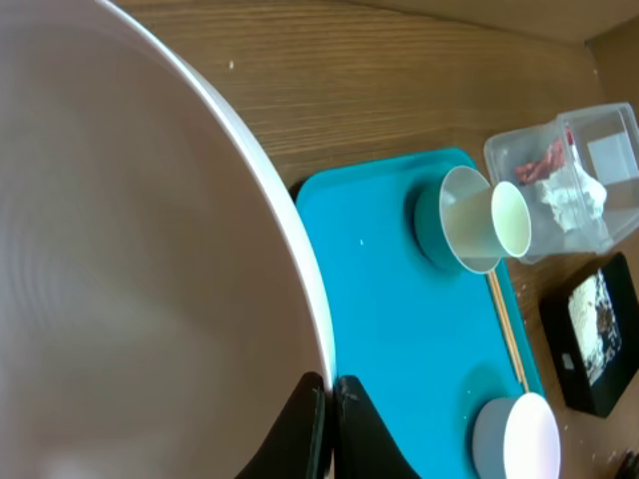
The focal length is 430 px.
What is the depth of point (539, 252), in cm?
61.5
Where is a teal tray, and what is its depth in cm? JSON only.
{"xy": [418, 337], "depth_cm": 45.3}
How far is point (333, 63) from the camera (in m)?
0.45
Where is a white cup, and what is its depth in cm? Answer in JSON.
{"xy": [486, 218], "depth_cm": 41.7}
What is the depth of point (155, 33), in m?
0.33
